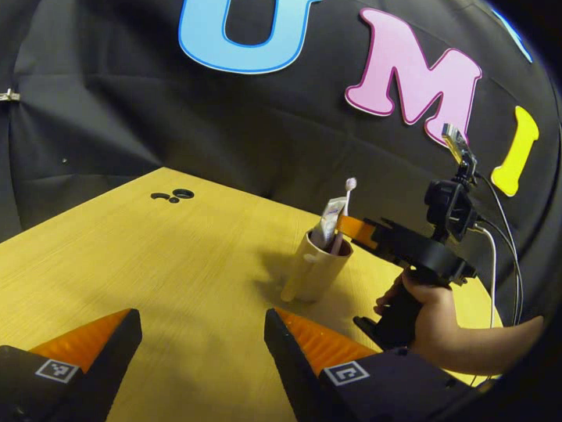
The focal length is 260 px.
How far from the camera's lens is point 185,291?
11.71 inches

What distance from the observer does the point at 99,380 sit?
0.184ft

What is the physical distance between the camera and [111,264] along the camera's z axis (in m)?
0.279

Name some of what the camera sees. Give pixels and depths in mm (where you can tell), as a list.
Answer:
- beige cup [314,273]: 342 mm
- white toothbrush [349,187]
- wooden desktop [144,267]: 304 mm
- cable [494,272]

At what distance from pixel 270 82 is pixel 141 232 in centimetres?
44.2

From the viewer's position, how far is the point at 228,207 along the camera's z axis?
56.3cm

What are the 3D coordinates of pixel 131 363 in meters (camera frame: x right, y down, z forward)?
(-0.133, 0.180, 0.174)

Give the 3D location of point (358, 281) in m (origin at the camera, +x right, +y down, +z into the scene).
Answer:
(0.158, 0.151, 0.459)

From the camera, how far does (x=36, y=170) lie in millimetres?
416

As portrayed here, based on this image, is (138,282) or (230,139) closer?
(138,282)

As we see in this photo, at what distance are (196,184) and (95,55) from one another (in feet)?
1.619

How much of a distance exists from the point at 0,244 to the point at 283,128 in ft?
2.016

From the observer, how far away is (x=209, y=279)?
0.338 metres

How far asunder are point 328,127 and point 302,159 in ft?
0.360

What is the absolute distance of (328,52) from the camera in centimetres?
43.7

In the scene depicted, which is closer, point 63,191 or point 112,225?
point 112,225

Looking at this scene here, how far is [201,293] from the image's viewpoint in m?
0.306
